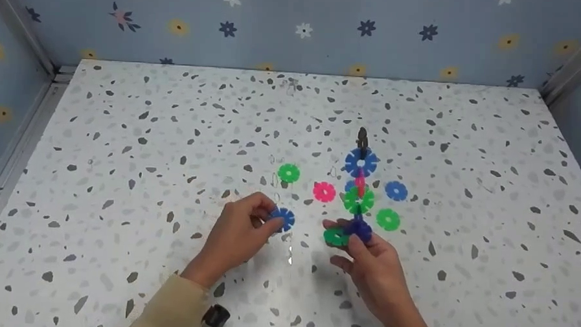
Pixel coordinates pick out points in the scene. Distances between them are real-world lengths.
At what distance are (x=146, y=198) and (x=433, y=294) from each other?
0.51 meters

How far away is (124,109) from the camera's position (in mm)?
712

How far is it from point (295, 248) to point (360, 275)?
13.8cm

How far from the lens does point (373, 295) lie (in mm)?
457

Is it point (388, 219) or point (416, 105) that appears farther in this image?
point (416, 105)

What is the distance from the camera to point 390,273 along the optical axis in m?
0.45

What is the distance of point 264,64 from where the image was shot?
797mm

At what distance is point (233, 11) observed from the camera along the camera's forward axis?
69.1cm

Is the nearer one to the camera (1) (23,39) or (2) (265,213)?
(2) (265,213)

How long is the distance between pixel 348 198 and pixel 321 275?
169mm

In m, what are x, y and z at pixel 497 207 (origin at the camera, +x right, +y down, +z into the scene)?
(0.386, 0.083, 0.664)

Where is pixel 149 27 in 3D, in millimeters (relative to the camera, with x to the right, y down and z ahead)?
(-306, -296, 721)

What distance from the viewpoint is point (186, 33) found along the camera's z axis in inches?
28.81

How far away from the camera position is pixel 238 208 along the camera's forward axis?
46.5cm

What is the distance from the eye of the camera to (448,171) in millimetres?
699

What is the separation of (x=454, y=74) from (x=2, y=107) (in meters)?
1.00

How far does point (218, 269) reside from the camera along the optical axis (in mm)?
435

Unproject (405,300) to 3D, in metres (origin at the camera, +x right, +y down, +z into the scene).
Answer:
(0.144, 0.174, 0.443)

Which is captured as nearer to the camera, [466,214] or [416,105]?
[466,214]

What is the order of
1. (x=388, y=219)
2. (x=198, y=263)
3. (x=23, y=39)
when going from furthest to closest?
(x=23, y=39) → (x=388, y=219) → (x=198, y=263)

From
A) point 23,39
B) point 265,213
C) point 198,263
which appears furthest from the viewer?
point 23,39

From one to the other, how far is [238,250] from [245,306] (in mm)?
133

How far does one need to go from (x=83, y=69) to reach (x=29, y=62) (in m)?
0.11
